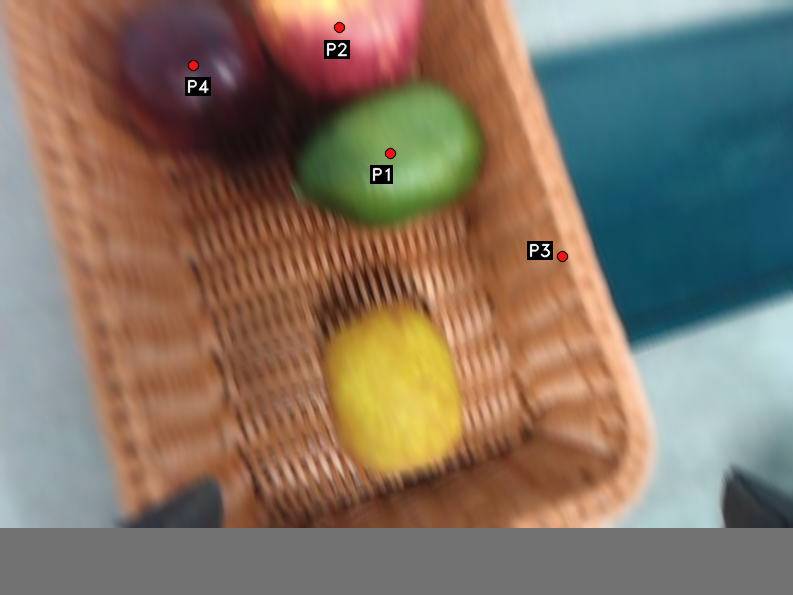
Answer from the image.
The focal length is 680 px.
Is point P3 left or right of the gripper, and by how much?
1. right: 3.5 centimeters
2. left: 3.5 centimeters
1
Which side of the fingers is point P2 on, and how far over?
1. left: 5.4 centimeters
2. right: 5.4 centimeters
1
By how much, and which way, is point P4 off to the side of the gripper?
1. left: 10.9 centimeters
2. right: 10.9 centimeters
1
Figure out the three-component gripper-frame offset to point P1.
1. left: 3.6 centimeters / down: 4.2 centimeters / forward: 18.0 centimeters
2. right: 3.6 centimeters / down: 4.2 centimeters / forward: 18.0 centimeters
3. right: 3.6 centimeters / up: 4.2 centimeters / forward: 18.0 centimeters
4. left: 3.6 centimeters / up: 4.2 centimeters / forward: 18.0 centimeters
4
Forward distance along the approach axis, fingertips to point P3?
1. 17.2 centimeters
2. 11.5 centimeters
1
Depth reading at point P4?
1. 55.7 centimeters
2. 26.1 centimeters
2
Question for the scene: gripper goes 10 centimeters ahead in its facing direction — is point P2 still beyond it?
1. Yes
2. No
1
